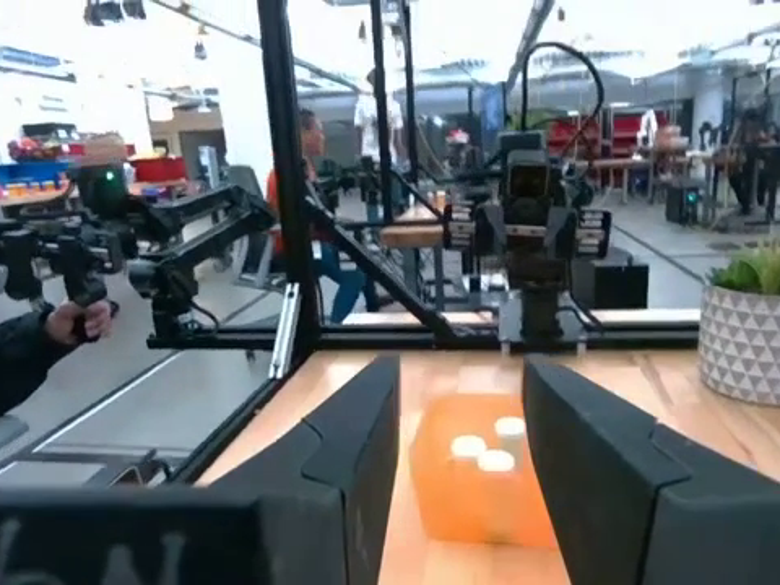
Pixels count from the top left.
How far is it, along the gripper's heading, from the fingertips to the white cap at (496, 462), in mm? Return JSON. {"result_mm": 231}
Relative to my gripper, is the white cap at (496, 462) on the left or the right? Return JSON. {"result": "right"}
